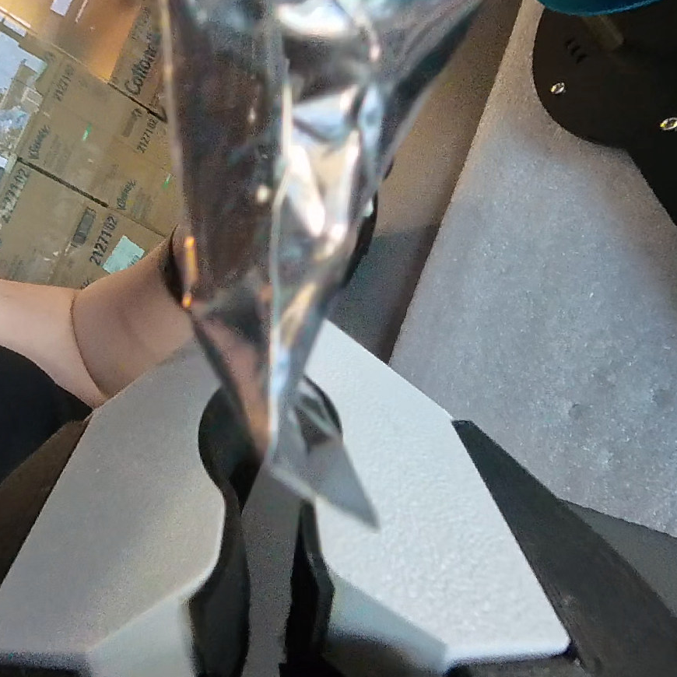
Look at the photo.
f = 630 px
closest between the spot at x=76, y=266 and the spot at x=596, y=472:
The spot at x=596, y=472.
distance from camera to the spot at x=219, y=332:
6.5 centimeters.
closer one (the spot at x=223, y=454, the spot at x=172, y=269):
The spot at x=223, y=454.
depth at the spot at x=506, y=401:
22.9 centimeters.
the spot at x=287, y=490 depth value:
30.0 centimeters.
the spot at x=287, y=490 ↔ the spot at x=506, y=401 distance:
12.2 centimeters.
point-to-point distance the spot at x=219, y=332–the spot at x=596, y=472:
16.4 centimeters.
